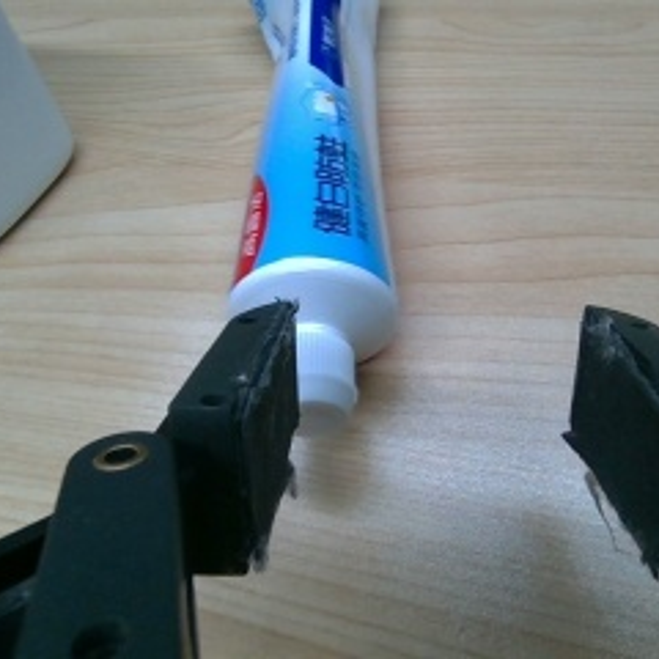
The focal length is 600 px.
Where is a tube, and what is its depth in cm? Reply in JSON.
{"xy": [314, 245], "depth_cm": 12.0}
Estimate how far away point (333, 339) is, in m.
0.121
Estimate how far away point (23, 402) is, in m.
0.150
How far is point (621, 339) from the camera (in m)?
0.088
